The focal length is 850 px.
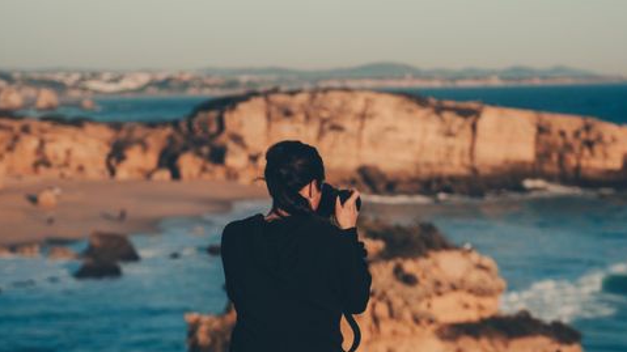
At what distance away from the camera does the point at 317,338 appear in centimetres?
549

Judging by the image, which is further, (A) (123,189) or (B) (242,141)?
(B) (242,141)

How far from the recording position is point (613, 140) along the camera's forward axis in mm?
61747

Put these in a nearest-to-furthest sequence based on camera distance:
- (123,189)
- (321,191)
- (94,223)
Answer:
(321,191)
(94,223)
(123,189)

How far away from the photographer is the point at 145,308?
25.7 m

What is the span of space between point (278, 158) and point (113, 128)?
6226 cm

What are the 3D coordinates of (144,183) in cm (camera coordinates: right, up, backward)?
(-1092, -51, -5520)

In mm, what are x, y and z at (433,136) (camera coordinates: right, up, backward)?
(8672, 2821, -61709)

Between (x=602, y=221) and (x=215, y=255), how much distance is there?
22817 millimetres

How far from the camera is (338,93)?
64747 millimetres

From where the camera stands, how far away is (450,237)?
40.2 meters

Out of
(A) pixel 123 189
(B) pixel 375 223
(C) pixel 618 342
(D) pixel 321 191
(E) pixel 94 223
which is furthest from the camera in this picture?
(A) pixel 123 189

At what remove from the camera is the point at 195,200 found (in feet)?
162

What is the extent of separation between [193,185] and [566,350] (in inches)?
1707

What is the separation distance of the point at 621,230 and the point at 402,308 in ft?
108

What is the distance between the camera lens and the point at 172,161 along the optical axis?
60535mm

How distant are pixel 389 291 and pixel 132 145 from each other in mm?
50071

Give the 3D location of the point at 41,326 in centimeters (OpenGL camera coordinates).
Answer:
(-748, -413, -2330)

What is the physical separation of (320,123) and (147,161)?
12869 mm

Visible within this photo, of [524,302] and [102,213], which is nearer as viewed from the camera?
[524,302]

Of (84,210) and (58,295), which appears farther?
(84,210)

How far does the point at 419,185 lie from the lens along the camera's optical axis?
196 feet

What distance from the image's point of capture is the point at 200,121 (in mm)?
66182
